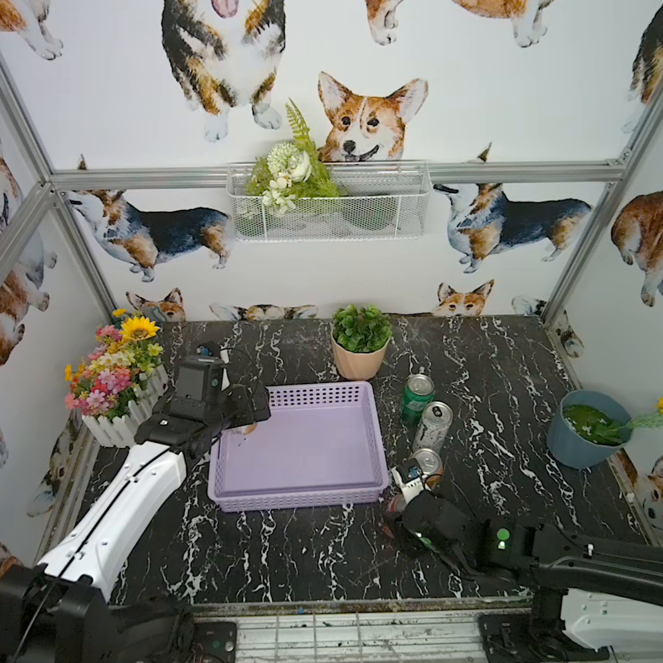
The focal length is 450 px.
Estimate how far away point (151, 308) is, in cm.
122.5
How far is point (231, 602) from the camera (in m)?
0.81
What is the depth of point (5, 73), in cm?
79.4
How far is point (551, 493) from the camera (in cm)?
92.6
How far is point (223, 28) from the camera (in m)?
0.77
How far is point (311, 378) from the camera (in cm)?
111.9
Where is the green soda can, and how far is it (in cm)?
(419, 391), 96.2 cm
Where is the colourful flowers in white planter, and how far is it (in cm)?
(122, 373), 90.1 cm
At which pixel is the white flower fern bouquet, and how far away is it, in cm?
(291, 171), 79.3 cm
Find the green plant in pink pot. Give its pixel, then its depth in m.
(360, 336), 1.019 m
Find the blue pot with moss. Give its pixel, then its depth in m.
(590, 428), 0.928 m
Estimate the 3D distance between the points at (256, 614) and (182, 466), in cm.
40.8
